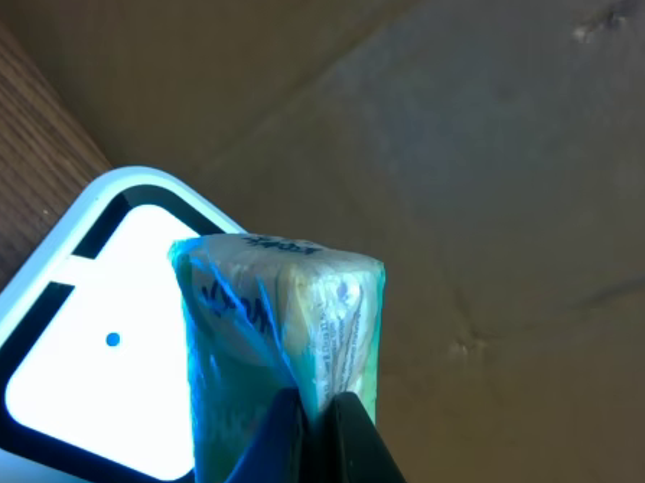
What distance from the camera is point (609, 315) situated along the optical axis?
19.7 cm

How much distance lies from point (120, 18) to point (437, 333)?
0.23m

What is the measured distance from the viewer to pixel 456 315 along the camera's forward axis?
22.6 centimetres

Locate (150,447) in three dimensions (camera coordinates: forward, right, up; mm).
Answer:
(136, -50, -60)

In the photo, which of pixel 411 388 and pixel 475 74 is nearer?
pixel 475 74

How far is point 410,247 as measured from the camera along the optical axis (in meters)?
0.22

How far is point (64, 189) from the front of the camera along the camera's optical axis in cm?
22.9

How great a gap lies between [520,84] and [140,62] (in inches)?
7.19

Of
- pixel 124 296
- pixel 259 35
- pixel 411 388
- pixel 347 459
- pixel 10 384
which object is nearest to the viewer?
pixel 347 459

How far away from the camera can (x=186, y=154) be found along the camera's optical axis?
24.9cm

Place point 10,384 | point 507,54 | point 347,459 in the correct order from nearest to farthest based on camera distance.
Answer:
point 347,459
point 10,384
point 507,54

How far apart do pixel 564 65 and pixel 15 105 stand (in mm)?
245

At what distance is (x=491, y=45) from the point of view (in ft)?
0.58

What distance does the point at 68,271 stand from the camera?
0.13 meters

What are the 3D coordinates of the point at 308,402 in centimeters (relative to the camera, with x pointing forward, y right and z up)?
(9.0, -0.3, -3.1)

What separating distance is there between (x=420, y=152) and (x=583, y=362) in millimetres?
122

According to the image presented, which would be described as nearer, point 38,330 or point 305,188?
point 38,330

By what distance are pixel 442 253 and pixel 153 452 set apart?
143 millimetres

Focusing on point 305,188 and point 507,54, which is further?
point 305,188

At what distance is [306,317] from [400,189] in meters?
0.13

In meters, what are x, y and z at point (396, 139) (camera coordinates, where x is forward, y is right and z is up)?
(0.204, 0.032, 0.045)

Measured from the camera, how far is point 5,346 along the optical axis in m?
0.12

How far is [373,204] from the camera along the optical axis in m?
0.22
